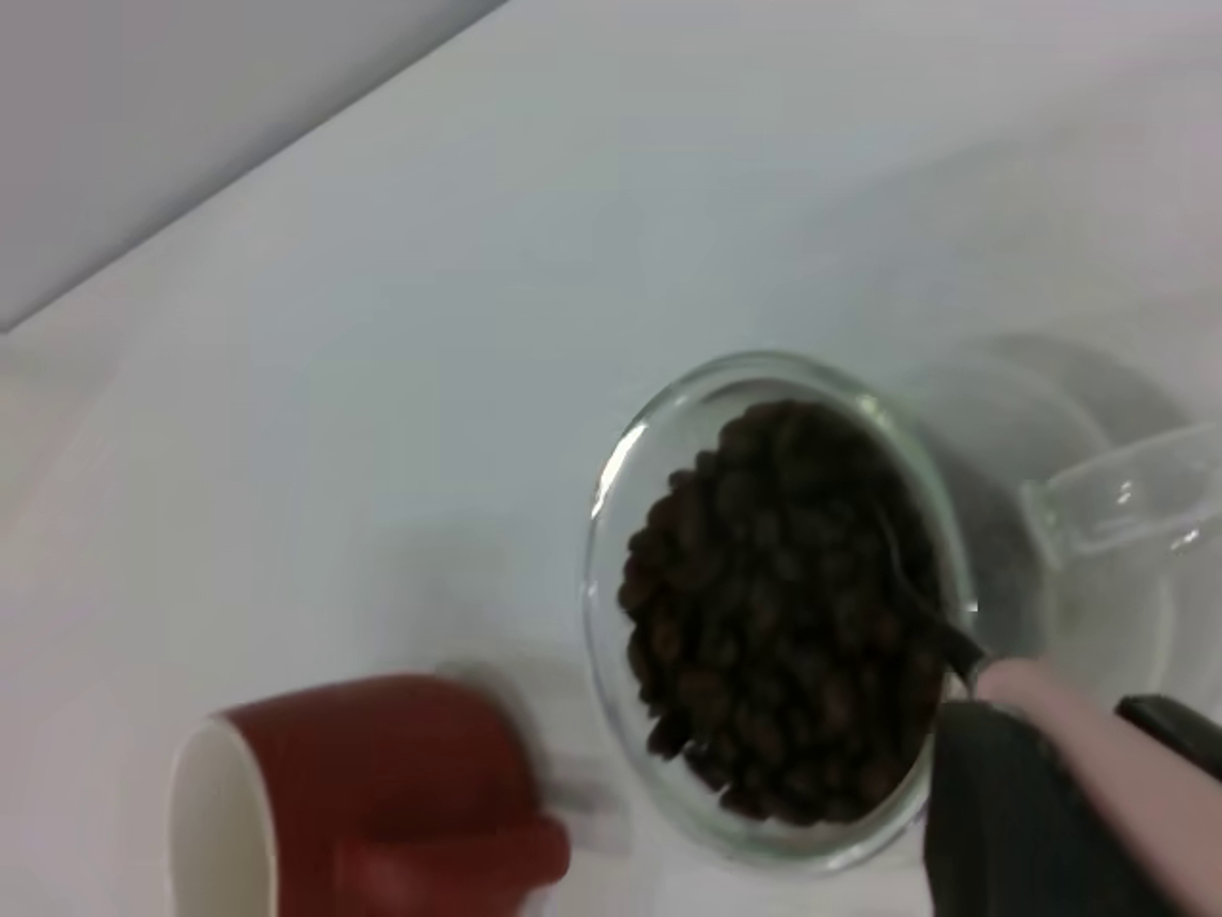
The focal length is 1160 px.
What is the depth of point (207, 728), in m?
0.334
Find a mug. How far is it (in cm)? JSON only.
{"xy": [375, 797], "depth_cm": 31.1}
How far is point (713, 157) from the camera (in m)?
0.320
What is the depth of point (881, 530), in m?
0.196
